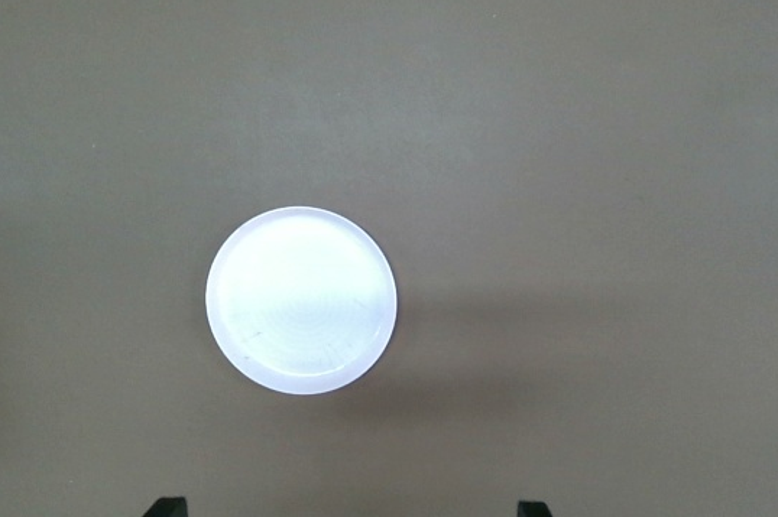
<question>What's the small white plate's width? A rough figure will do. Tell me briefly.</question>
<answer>The real width of the small white plate is roughly 184 millimetres.</answer>
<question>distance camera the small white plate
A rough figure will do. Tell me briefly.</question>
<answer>From the viewpoint of this photo, the small white plate is 555 millimetres away.</answer>
